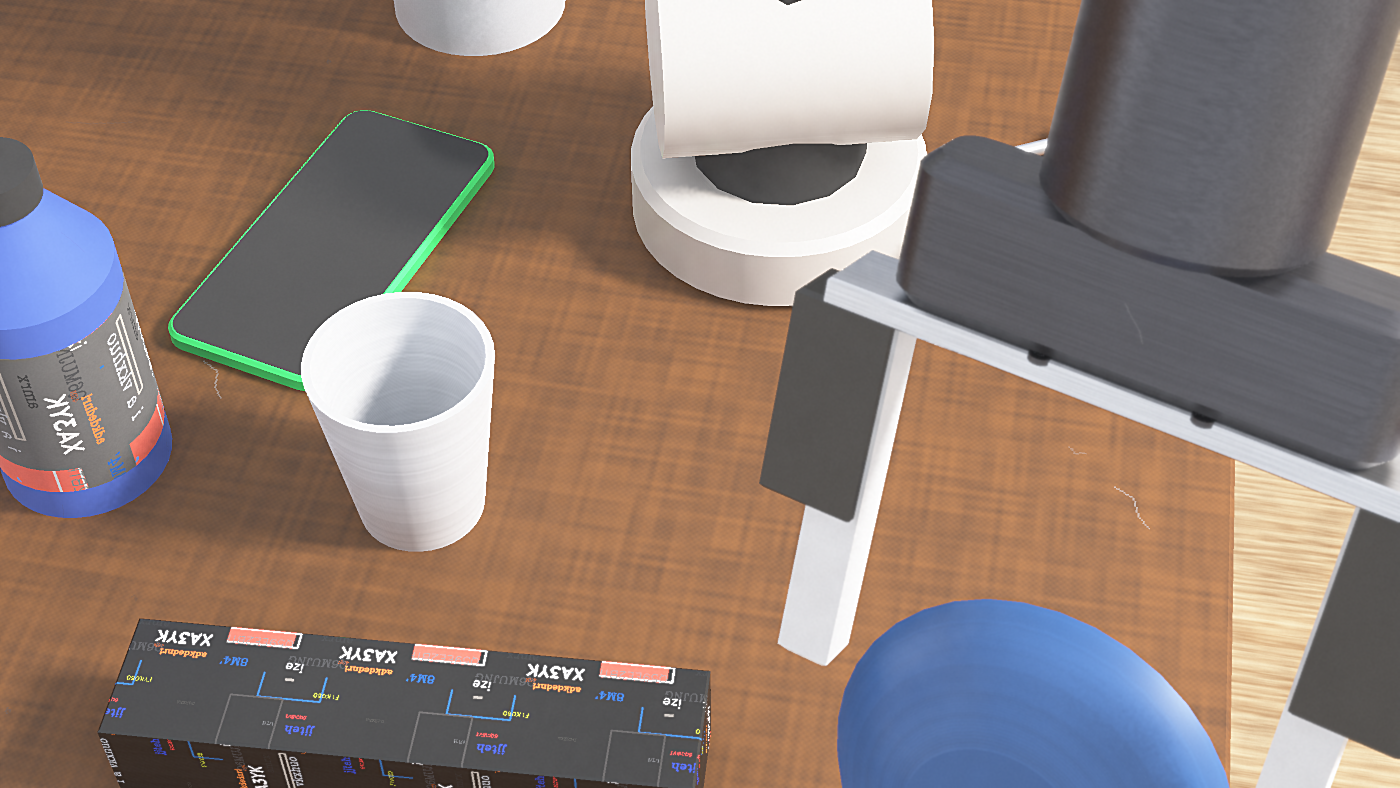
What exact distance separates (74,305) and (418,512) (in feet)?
0.443

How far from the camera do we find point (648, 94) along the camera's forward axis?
90.1 cm

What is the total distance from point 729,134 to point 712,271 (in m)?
0.064

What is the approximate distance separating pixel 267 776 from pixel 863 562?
0.271m

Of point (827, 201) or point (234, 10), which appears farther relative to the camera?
point (234, 10)

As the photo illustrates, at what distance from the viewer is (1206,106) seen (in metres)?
0.345

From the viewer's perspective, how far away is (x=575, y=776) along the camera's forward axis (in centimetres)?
62.3

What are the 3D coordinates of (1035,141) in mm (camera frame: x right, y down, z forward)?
(142, -107, 857)

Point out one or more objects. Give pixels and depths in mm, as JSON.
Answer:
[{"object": "phone", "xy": [331, 242], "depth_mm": 826}]

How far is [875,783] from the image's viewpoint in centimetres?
46.1

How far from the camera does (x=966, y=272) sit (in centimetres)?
39.7

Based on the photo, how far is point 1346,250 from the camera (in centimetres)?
202.1

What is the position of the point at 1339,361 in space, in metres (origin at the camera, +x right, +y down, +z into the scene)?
(0.115, -0.006, 0.365)

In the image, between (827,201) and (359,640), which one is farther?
(827,201)

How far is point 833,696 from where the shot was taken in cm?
68.6

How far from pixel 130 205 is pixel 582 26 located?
0.222 metres

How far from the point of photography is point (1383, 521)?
0.376 meters

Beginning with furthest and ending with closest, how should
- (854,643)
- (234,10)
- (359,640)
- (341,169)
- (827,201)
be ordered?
(234,10) > (341,169) > (827,201) > (854,643) > (359,640)
